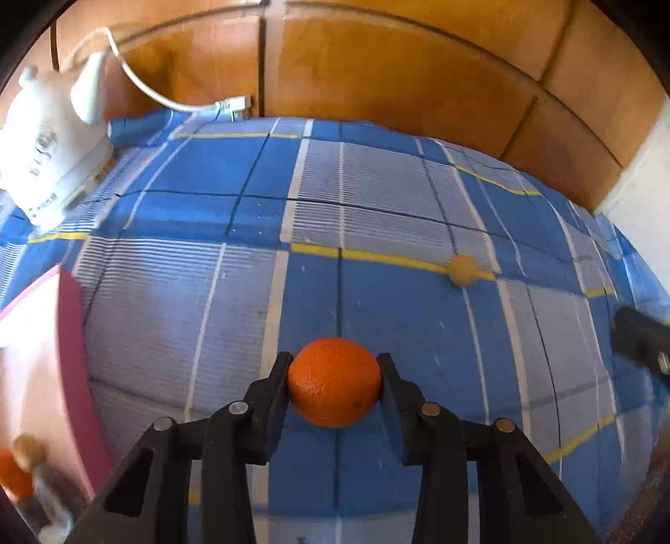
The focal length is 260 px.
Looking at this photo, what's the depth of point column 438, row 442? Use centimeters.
About 6.1 cm
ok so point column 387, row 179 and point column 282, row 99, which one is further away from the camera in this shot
Point column 282, row 99
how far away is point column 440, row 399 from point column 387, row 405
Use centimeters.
About 6.3 cm
